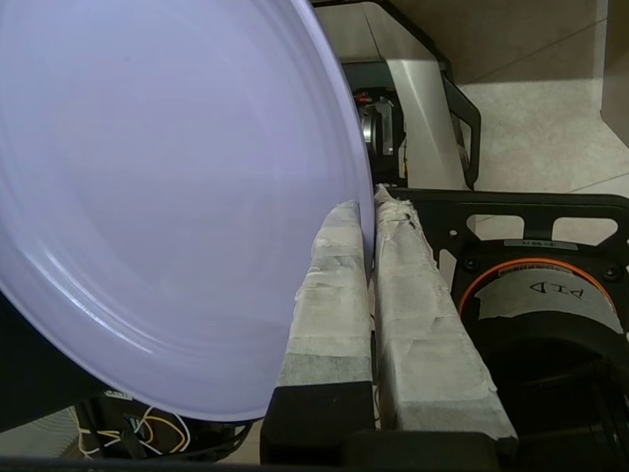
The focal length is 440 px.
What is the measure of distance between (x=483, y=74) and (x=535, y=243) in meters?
0.731

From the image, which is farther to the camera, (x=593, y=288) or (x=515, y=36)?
(x=515, y=36)

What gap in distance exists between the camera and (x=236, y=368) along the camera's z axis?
8.39 inches

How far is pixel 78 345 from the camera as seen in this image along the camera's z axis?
23.2 centimetres

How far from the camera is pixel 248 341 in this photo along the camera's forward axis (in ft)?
0.690

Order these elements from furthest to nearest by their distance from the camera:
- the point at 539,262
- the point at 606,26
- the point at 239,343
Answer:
the point at 606,26 → the point at 539,262 → the point at 239,343

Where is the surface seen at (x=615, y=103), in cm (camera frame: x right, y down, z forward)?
(52.8, -23.3, 74.5)

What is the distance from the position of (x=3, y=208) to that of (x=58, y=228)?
27mm

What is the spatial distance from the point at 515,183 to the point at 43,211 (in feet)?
3.093

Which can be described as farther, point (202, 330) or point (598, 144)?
point (598, 144)

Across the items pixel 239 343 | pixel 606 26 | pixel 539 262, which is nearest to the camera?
pixel 239 343

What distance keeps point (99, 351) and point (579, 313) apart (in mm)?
252

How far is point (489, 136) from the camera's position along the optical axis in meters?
0.934

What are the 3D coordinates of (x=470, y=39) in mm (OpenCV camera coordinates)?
(312, -395, 862)

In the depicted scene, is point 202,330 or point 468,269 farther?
point 468,269

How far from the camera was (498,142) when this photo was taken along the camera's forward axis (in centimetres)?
93.4

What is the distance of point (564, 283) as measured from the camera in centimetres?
23.9

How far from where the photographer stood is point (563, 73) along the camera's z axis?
832 mm

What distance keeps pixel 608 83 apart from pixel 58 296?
92.6cm

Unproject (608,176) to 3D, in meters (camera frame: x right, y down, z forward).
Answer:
(0.610, -0.124, 0.885)

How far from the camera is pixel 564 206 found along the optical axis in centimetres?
25.7

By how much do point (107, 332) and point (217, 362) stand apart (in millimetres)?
66

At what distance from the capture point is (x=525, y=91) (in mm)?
871
